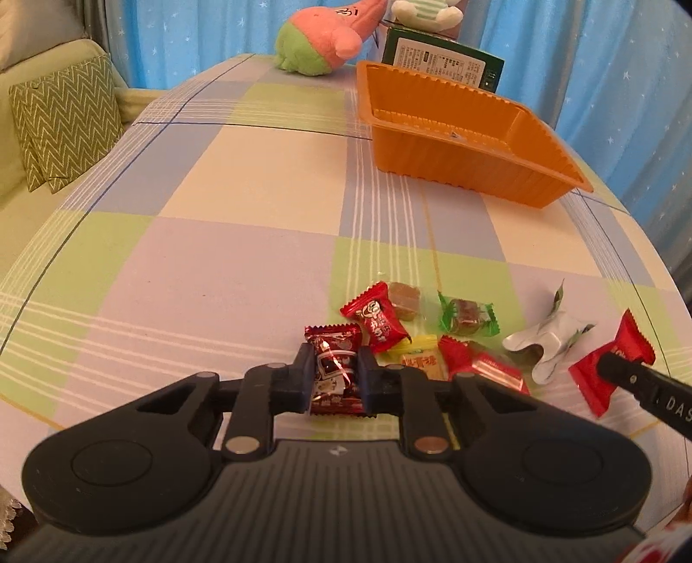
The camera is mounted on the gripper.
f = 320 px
Which is farther away in this picture, the yellow candy at (420, 357) or the pink-green plush at (320, 43)?
=> The pink-green plush.
How far into the scene is the silver-green wrapper at (545, 342), counting from the camera (meters)? No need to be exact.
=> 0.17 m.
distance from camera to the brown toffee at (405, 299) (meters)? No need to be exact.
=> 0.20 m.
